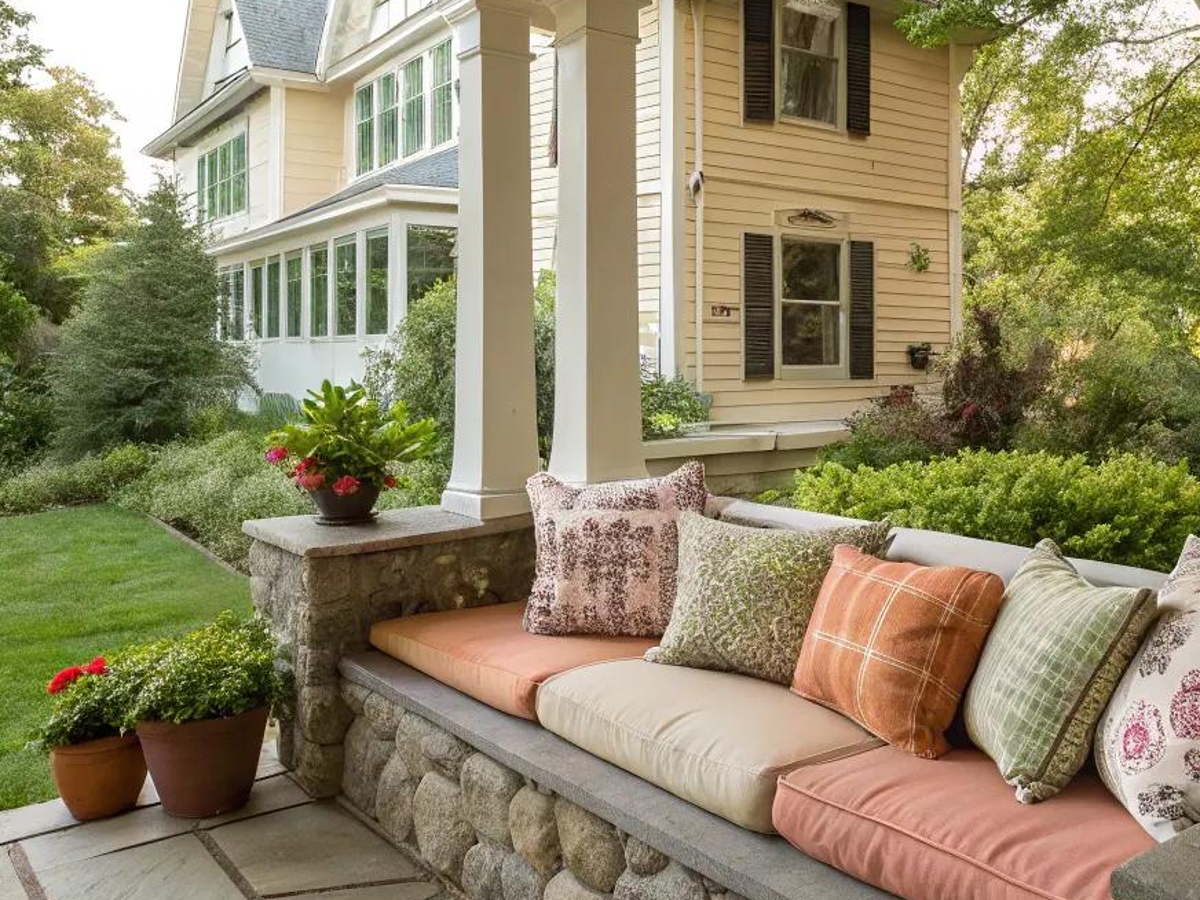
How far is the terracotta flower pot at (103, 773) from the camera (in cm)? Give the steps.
Endpoints: (55, 787), (146, 768)
Real span ≈ 27.0 cm
Apparent span = sqrt((146 - 55)^2 + (787 - 768)^2) = 93 px
Focal length ≈ 1130 px
Distance from the camera = focal length * real span / apparent span = 1130 * 27.0 / 93 = 328.1 cm
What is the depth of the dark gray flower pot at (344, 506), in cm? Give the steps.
Endpoints: (313, 506), (380, 495)
Real span ≈ 22.8 cm
Apparent span = sqrt((380 - 313)^2 + (506 - 495)^2) = 68 px
Distance from the camera = focal length * real span / apparent span = 1130 * 22.8 / 68 = 378.9 cm
